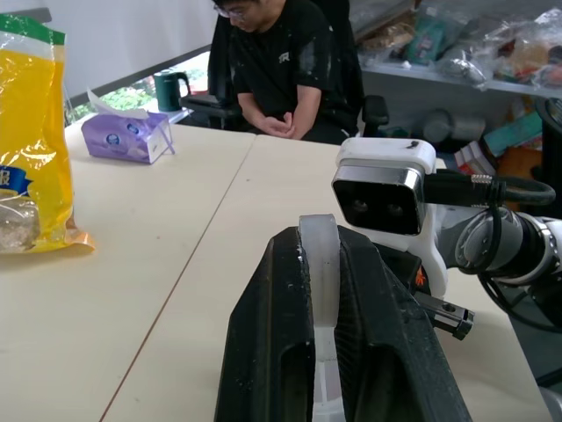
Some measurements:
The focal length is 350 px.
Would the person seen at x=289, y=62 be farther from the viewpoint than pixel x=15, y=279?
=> yes
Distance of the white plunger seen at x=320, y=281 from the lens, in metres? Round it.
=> approximately 0.08 m
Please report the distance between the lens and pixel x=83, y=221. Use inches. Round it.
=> approximately 18 in
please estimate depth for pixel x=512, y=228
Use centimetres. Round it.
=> approximately 27 cm
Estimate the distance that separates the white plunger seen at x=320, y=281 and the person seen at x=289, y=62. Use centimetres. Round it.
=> approximately 110 cm
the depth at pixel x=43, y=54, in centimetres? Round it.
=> approximately 36 cm
